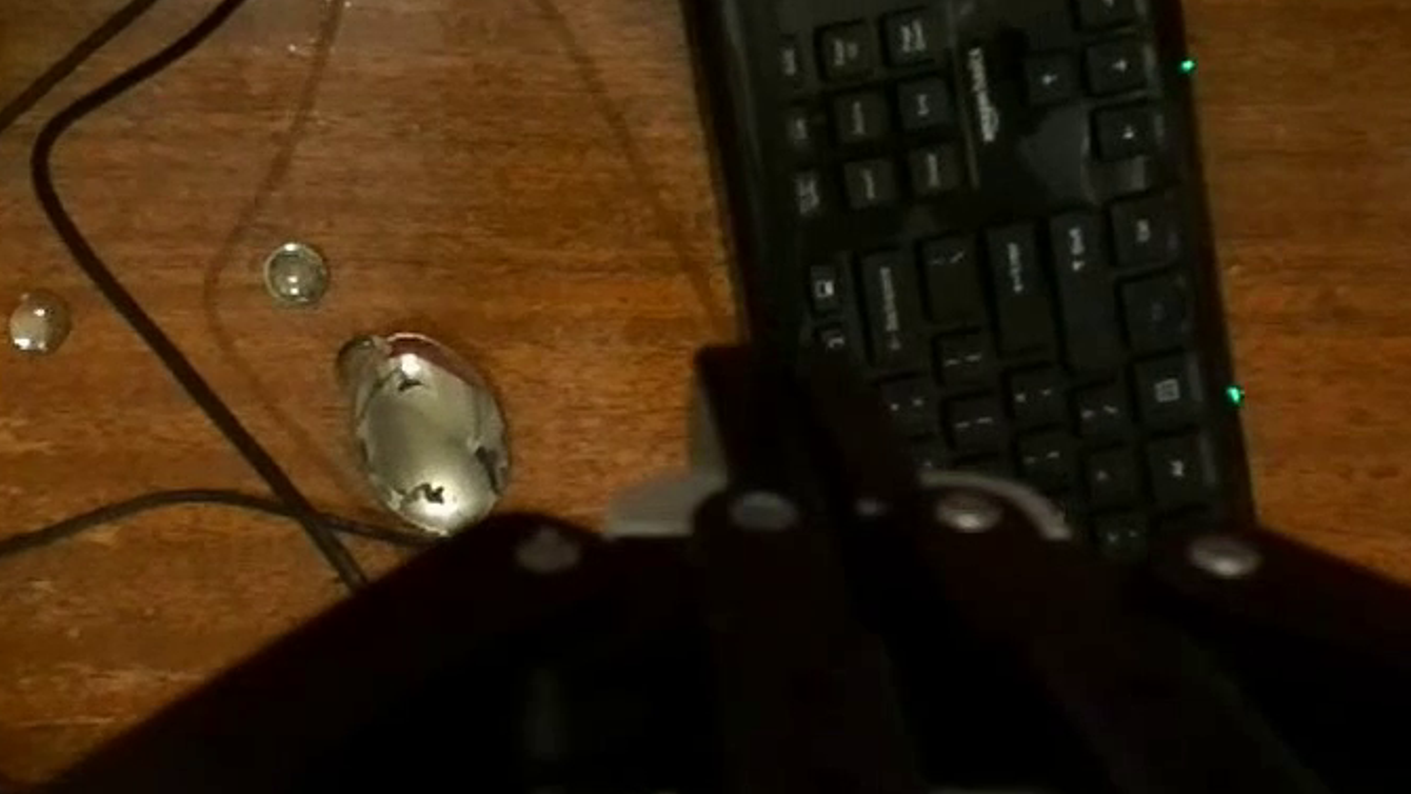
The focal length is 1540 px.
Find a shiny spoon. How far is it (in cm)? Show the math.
Pixel: (428, 432)
Opposite edges: (354, 448), (502, 409)
Apparent size = √((502 - 354)² + (448 - 409)²) = 153 px
True size ≈ 4.5 cm
Distance = focal length × true size / apparent size = 1540 × 4.5 / 153 = 45.3 cm
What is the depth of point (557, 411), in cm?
47.0
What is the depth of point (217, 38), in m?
0.46
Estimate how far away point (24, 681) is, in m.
0.48
